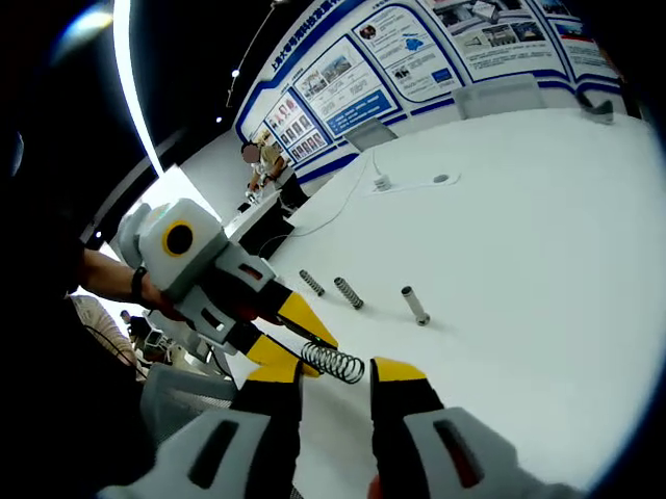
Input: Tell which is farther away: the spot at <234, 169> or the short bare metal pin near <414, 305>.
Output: the spot at <234, 169>
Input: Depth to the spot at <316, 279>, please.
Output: ~43.8cm
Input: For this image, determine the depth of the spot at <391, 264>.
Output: ~33.7cm
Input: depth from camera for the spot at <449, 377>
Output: ~16.4cm
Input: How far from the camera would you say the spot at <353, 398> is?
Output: ~20.3cm
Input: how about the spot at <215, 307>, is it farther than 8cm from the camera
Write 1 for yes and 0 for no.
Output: 1
